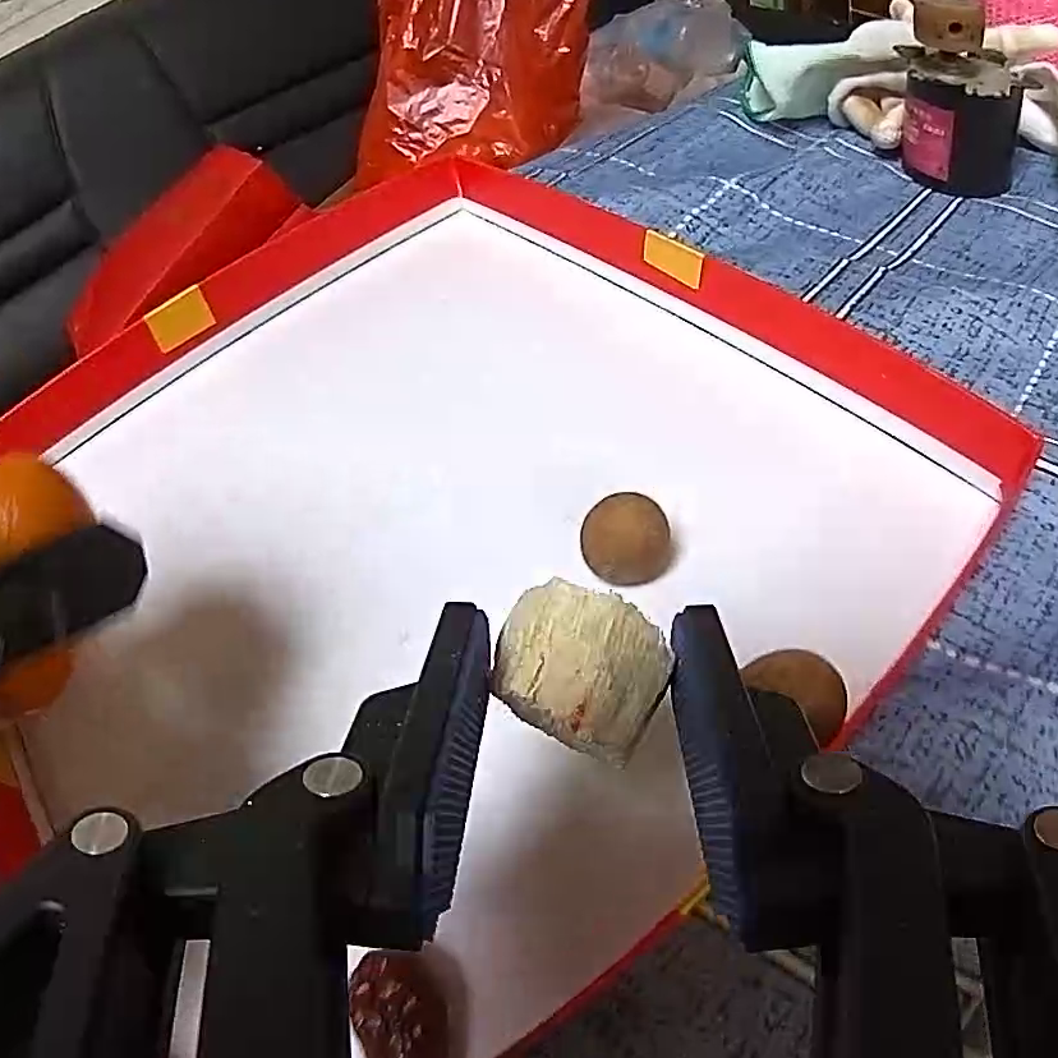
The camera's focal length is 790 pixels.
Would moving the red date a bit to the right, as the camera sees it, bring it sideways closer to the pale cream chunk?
Yes
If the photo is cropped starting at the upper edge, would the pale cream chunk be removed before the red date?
Yes
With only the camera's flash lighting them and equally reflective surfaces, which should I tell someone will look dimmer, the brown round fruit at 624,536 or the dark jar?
The dark jar
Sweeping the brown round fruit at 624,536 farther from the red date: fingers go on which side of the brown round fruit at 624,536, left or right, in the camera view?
Left
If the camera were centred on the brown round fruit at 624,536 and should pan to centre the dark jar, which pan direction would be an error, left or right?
Left
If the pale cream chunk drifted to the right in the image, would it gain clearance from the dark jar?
No
